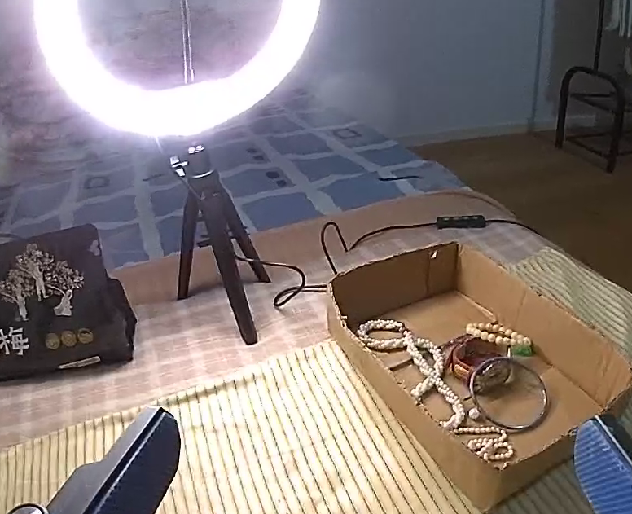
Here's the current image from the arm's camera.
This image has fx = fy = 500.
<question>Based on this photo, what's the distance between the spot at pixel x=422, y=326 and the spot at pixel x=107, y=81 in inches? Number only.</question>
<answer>15.0</answer>
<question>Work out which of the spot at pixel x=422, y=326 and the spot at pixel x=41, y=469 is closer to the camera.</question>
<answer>spot at pixel x=41, y=469</answer>
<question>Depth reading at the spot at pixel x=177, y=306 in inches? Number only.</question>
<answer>22.6</answer>
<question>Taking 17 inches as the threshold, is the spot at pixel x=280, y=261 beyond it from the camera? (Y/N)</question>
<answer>Y</answer>
